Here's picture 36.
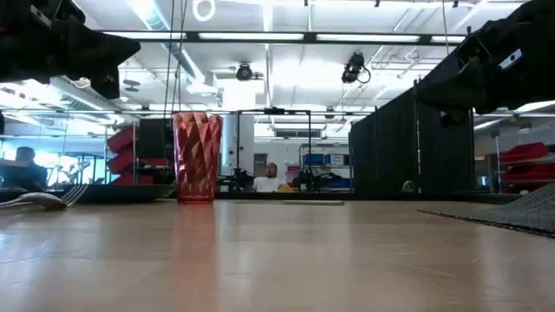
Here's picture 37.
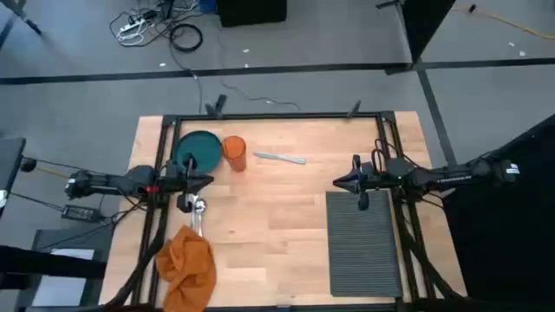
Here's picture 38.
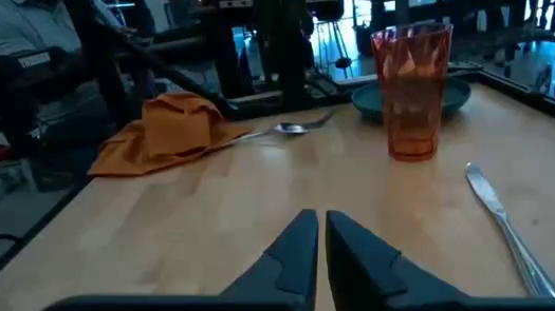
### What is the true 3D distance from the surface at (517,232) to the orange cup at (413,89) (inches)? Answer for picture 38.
approx. 7.7 inches

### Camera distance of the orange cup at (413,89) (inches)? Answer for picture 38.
approx. 16.2 inches

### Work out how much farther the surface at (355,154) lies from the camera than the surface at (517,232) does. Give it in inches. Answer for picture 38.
approx. 8.0 inches

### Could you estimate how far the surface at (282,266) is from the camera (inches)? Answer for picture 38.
approx. 2.7 inches

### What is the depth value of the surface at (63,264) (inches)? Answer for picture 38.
approx. 15.1 inches

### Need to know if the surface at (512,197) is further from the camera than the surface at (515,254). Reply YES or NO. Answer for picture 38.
YES

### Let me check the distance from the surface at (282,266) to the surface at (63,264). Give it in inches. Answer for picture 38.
approx. 16.2 inches

